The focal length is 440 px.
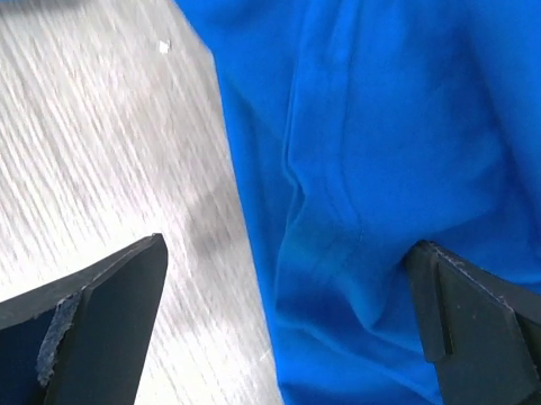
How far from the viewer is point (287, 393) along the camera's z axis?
0.510ft

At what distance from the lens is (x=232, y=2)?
0.13m

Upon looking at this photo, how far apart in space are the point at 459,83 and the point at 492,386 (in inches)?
3.28

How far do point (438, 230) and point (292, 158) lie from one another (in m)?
0.05

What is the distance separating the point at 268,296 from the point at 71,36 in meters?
0.12

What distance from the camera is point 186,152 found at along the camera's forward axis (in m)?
0.17

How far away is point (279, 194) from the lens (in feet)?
0.47

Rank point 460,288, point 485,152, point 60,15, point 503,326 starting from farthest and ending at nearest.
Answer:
1. point 60,15
2. point 485,152
3. point 460,288
4. point 503,326

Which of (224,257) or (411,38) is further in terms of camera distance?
(224,257)

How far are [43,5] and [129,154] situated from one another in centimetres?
6.3

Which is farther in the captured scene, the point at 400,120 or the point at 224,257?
the point at 224,257

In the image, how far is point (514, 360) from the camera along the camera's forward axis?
0.261 ft

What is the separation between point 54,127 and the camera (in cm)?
17.2

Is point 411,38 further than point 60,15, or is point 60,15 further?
point 60,15

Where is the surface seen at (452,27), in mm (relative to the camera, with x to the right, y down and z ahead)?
(53, -51, 123)

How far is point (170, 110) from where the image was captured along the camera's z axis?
0.17 meters

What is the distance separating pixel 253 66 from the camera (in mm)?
134

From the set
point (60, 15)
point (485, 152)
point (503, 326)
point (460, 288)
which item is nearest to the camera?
point (503, 326)

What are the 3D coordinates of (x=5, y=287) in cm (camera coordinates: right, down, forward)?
(-10.8, 3.5, 18.6)

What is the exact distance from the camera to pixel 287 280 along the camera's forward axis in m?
0.14

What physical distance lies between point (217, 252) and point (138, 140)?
52 millimetres

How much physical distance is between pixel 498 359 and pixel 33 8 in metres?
0.19

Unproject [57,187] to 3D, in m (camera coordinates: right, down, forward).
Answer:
(-0.083, -0.006, 0.176)
